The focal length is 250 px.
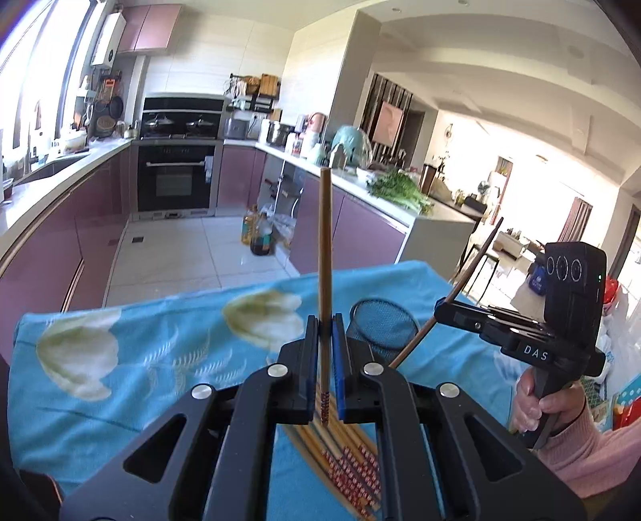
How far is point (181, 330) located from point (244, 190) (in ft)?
7.55

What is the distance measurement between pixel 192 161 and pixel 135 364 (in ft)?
7.19

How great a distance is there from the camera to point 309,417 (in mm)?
65

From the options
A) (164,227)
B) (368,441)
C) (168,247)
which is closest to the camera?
(368,441)

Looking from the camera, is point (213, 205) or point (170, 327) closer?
point (170, 327)

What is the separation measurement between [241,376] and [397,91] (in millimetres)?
4326

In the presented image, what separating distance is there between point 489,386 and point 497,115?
464.9 centimetres

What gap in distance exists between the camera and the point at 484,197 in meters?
4.89

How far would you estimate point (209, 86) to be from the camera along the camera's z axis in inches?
77.45

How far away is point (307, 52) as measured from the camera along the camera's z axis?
1841 millimetres

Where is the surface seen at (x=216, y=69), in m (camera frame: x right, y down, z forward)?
(-1.145, -2.036, 1.893)

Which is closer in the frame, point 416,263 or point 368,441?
point 368,441

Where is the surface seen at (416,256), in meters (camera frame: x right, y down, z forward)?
(0.378, -0.010, 0.949)

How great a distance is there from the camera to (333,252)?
1.27 meters

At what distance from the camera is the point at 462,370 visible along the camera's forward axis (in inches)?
13.35

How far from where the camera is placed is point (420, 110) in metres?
3.69

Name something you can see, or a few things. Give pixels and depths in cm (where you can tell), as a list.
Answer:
- oven (174,180): 190.5 cm
- wooden chopstick (325,248)
- blue floral cloth (140,360): 22.2 cm

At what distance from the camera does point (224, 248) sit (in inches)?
74.15
